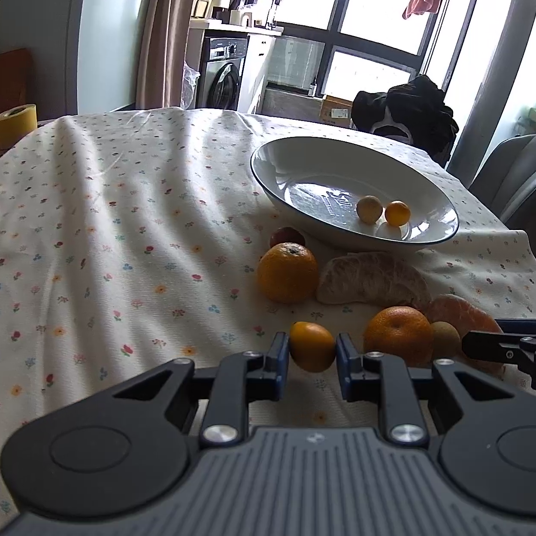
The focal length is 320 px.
(1) If the image were spun a whole turn in its own plane, would the larger orange at (x=287, y=271) lie to the right or left of the peeled pale fruit at (x=368, y=209)? Format: JSON
Solution: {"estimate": "left"}
(2) Which way should the peeled pale fruit at (x=368, y=209) slide to reach the nearer side edge of the photo, left or right? Format: JSON
Solution: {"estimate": "right"}
(3) A robot must reject the incorrect claim about distance to the camera. Which does it reject: the larger orange at (x=287, y=271) is nearer or the peeled pale fruit at (x=368, y=209) is nearer? Format: JSON
Solution: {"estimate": "the peeled pale fruit is nearer"}
(4) If they were exactly equal in size, which would fill more of the frame: the larger orange at (x=287, y=271) or the peeled pale fruit at (x=368, y=209)? Format: JSON
Solution: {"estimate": "the larger orange"}
